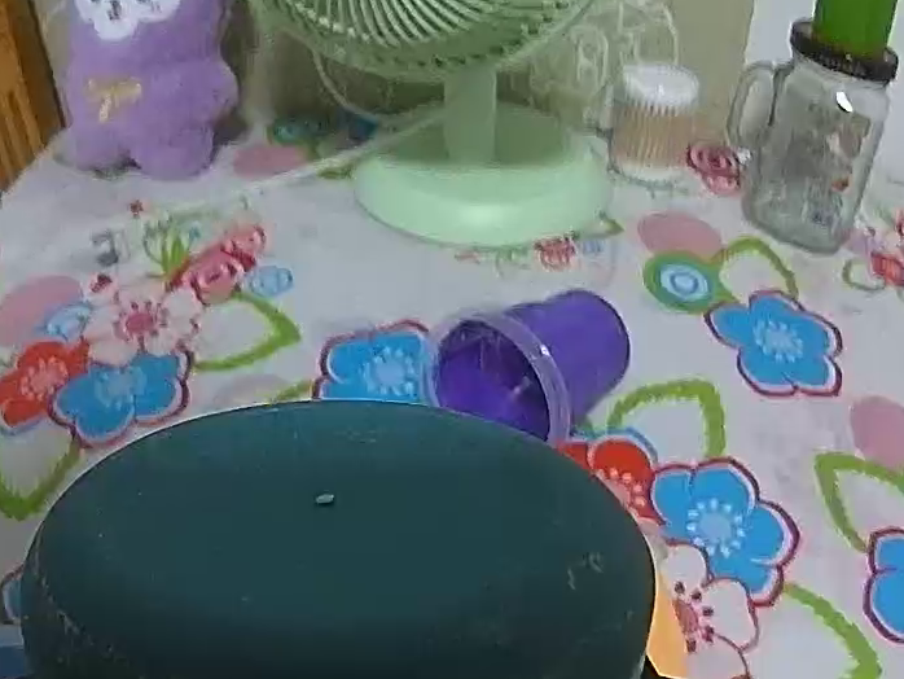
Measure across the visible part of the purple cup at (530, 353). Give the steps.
Actual span ≈ 8.2 cm
Endpoints: (443, 326), (615, 381)
Span in pixels = √((615 − 443)² + (381 − 326)²) = 181 px
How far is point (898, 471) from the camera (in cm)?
33.4
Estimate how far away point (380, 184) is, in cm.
50.6
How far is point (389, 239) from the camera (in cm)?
48.6
